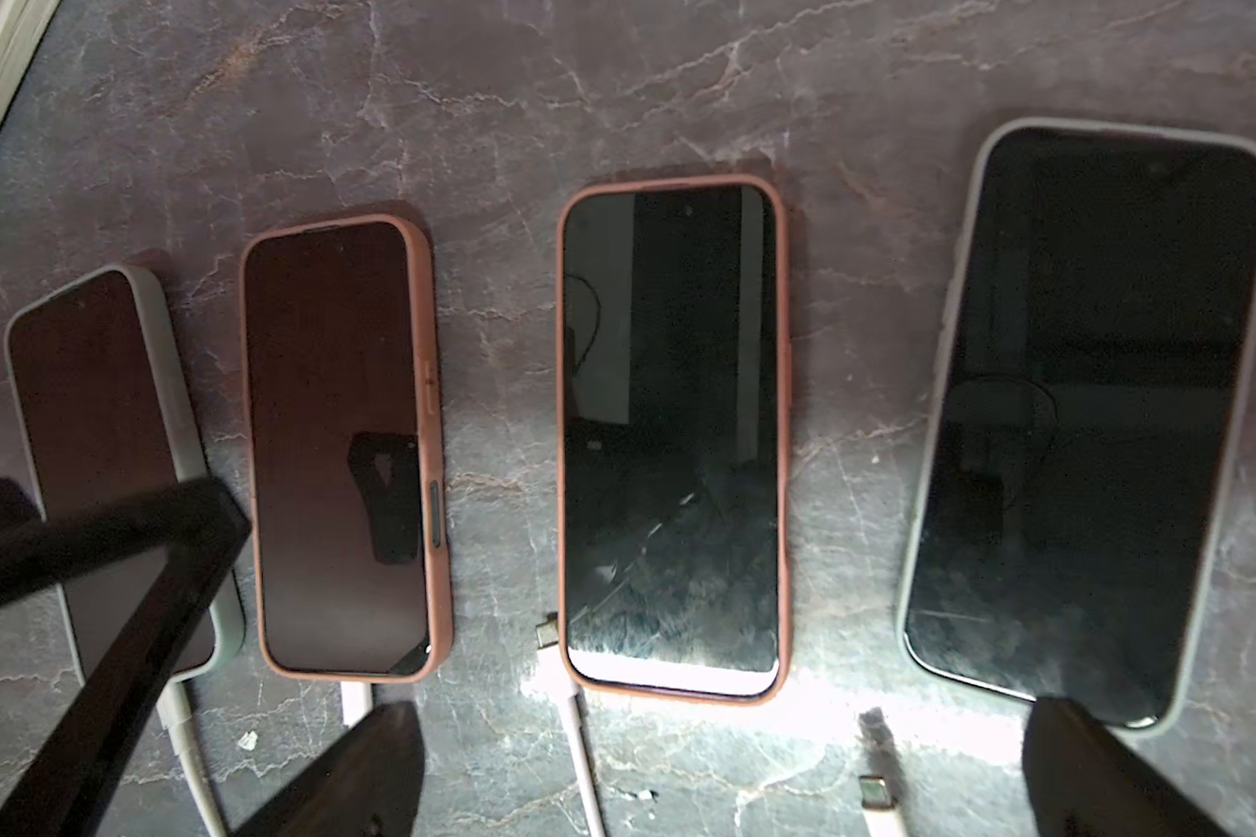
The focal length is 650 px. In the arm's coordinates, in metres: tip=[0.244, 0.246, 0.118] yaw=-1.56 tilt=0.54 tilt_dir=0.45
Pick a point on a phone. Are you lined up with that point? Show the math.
Phone: pixel (1118, 234)
Going straight down, the gripper lands at: (803, 559)
Error right in the picture ~ 0.086 m
Error up in the picture ~ 0.089 m
Picture right, in the arm's axes = (cos(yaw), sin(yaw)) = (cos(-1.56), sin(-1.56)) = (0.011, -1.000)
Picture up, in the arm's axes = (-sin(yaw), cos(yaw)) = (1.000, 0.011)
Move = error right * picture right + error up * picture up = 0.086 * (0.011, -1.000) + 0.089 * (1.000, 0.011) = (0.090, -0.085) m
New position = tip + move = (0.244, 0.246) + (0.090, -0.085) = (0.334, 0.161) m
Distance to move = sqrt(0.090**2 + (-0.085)**2) = 0.124 m
Lined up (within 0.02 m)? 0.124 >= 0.02, so no
